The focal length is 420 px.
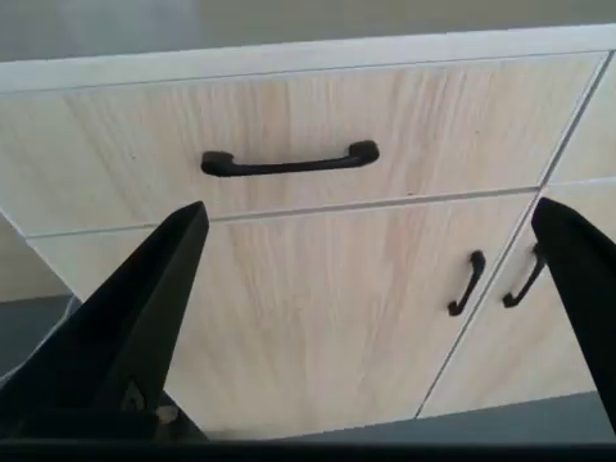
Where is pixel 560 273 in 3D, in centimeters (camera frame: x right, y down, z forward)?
(6.7, 1.2, 10.8)

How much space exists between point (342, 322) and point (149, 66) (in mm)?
455

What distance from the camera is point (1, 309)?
1187 millimetres

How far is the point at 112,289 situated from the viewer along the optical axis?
0.284ft

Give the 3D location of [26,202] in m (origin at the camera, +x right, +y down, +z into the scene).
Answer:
(-0.212, -0.022, 0.339)

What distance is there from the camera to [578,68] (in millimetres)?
315

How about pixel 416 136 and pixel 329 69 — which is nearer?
pixel 329 69

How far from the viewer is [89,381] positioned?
68mm

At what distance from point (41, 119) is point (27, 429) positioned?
272 millimetres

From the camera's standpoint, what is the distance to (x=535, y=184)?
0.432 m

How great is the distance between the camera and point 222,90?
280mm

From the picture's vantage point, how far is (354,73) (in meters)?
0.284

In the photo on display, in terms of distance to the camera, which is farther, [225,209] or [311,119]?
[225,209]

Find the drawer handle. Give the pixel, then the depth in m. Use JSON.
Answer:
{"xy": [293, 168], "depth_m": 0.326}

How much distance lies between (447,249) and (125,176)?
355 millimetres

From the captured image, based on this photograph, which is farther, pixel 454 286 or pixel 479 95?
pixel 454 286

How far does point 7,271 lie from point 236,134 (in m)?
1.206

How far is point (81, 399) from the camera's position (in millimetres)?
65
